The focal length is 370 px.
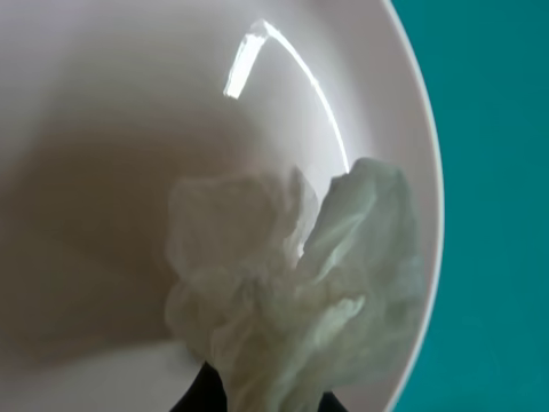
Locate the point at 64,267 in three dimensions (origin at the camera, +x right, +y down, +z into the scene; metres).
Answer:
(-0.055, 0.016, 0.095)

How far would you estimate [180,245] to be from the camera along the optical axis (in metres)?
0.099

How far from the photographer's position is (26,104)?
87 millimetres

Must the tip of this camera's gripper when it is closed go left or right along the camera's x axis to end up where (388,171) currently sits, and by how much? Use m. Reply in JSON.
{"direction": "right", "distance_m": 0.037}

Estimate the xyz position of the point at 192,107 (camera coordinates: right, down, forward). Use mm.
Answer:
(-21, -26, 96)

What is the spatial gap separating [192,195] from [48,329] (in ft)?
0.173

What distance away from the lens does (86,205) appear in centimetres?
9.4

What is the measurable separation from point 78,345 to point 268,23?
99 millimetres

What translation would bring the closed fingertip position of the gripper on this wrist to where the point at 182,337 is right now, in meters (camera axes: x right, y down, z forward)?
(-0.021, 0.002, 0.006)

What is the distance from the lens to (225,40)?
9.4 centimetres

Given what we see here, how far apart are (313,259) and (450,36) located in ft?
0.237

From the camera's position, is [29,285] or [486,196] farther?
[486,196]

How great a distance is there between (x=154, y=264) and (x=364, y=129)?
0.069 m

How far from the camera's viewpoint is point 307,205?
3.99 inches

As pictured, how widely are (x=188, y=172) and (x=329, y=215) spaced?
1.57 inches

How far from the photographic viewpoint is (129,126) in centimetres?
9.3

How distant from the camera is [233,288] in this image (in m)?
0.092

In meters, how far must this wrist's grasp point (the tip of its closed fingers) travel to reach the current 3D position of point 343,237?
0.035

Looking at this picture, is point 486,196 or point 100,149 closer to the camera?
point 100,149

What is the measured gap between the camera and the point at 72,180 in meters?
0.092

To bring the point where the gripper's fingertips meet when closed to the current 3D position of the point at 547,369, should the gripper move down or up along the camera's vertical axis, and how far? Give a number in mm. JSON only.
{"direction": "down", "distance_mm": 25}

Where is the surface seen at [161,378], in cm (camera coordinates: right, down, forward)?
(-3.2, 4.9, 10.4)

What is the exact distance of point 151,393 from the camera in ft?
0.340

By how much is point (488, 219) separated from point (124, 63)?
115 mm
